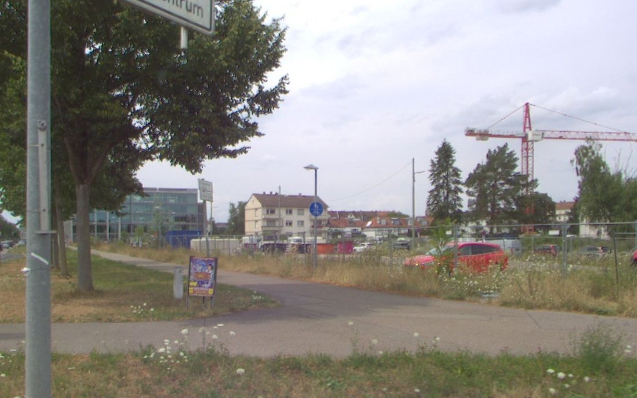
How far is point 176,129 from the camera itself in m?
13.9

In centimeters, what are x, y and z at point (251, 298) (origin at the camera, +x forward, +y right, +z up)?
(1503, -178, -255)

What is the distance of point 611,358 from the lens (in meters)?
6.75

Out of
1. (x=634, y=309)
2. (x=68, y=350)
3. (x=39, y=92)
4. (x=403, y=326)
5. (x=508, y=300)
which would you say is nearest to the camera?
(x=39, y=92)

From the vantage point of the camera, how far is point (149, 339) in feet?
30.2

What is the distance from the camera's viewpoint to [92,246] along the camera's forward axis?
1612cm

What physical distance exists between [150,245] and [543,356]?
5606 cm

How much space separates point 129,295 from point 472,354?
11293 millimetres

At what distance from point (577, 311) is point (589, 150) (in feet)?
199

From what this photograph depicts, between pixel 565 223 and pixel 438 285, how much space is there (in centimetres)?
378

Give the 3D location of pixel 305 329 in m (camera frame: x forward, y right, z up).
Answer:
(10.46, -0.26, -2.32)

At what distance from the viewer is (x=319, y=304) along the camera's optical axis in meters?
14.5

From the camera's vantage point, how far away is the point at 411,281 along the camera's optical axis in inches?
718

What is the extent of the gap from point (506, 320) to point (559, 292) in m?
2.27

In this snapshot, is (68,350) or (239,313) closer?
(68,350)

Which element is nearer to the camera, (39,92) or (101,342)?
(39,92)

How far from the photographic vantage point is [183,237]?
56.1 meters

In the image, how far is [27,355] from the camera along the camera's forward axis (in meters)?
7.16

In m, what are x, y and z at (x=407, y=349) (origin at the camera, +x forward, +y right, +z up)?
(8.64, 1.34, -2.19)

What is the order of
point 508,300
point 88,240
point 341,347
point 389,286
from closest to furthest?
point 341,347 → point 508,300 → point 88,240 → point 389,286

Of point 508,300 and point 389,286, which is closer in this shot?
point 508,300

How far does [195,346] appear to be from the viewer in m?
8.70

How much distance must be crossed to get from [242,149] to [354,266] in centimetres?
724
